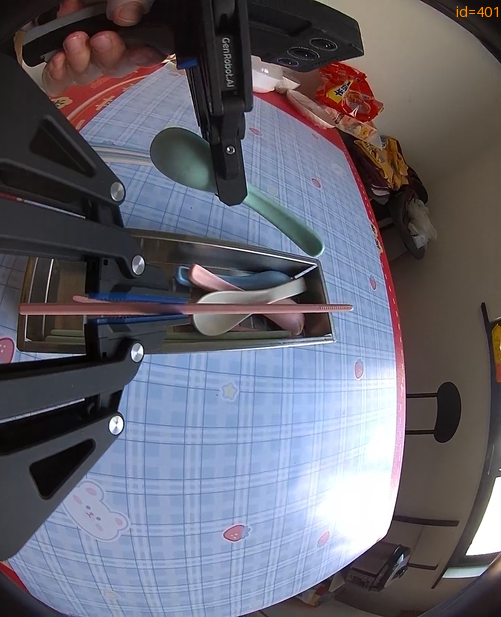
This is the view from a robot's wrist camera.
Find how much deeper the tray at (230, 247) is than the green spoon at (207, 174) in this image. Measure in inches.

3.0 inches

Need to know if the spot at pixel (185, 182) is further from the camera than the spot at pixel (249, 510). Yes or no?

No

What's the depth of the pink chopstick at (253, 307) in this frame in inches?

5.5 inches

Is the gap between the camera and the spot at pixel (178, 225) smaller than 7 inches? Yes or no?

No

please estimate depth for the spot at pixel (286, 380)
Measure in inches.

9.6 inches

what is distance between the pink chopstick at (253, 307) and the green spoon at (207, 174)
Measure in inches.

3.5 inches

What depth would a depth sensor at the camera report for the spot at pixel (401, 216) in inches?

32.3 inches

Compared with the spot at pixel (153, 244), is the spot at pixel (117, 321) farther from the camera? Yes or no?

No

